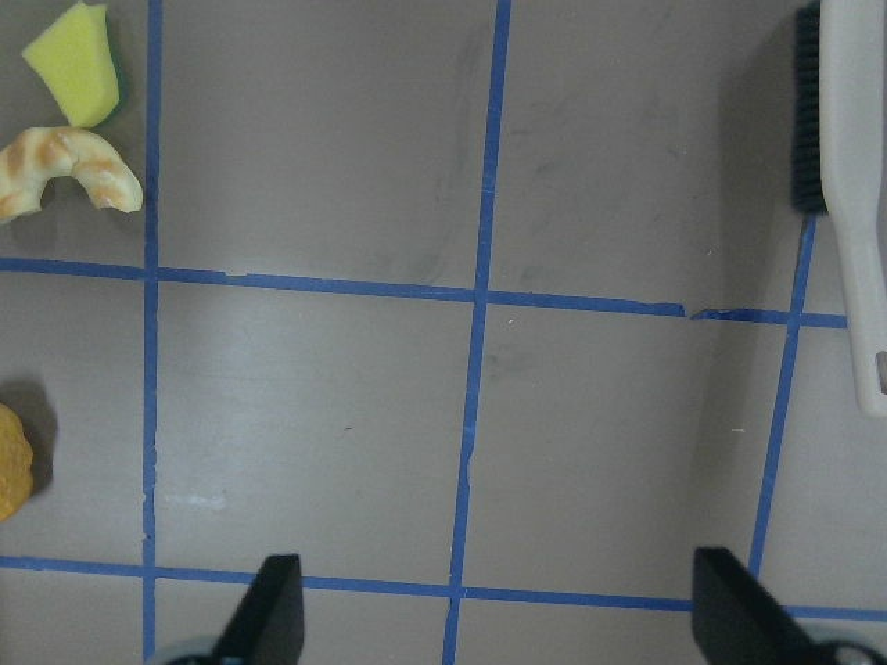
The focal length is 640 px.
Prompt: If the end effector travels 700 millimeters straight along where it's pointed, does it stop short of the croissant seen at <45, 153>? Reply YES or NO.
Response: NO.

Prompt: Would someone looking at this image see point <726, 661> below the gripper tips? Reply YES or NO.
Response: YES.

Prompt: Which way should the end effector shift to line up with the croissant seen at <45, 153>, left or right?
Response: left

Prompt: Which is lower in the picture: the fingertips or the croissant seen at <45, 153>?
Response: The fingertips.

